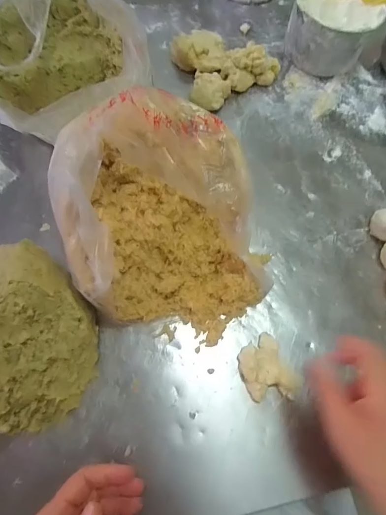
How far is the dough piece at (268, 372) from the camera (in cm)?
38.0
